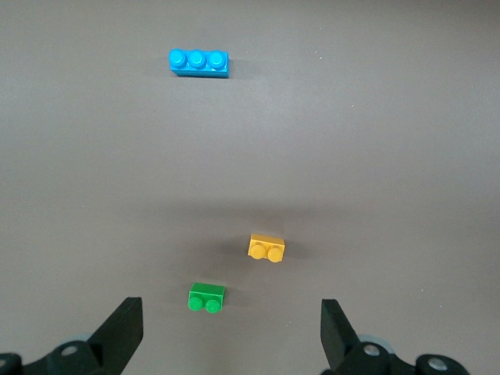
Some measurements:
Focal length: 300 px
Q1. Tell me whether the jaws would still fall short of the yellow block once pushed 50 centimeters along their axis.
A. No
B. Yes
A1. A

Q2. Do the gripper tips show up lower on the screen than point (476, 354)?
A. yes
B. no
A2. B

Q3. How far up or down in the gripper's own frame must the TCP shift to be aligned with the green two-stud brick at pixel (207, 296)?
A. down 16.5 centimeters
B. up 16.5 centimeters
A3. A

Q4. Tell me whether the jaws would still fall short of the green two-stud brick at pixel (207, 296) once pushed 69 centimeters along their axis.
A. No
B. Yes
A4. A

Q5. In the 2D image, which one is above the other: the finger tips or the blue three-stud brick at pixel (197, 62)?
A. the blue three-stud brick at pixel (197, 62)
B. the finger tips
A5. A

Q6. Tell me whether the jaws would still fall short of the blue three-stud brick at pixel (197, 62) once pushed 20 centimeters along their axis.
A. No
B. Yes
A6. B

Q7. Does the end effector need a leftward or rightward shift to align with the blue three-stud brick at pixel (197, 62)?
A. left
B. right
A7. A

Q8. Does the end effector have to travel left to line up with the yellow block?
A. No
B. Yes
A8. A

